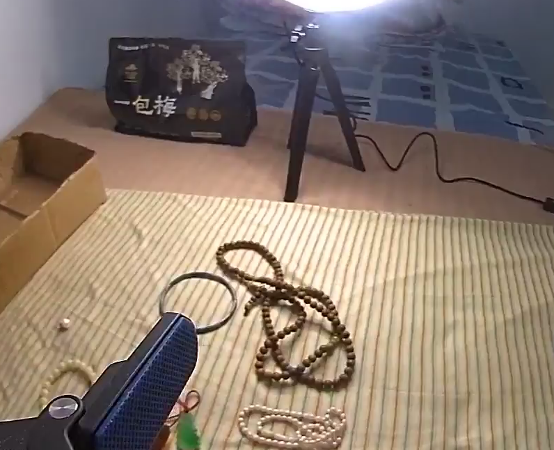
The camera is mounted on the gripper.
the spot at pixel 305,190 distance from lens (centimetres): 51.7
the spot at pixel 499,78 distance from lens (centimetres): 95.2
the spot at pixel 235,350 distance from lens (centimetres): 33.4
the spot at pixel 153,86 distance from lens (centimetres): 59.3
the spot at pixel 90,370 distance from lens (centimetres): 30.9
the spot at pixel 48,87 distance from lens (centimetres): 73.3
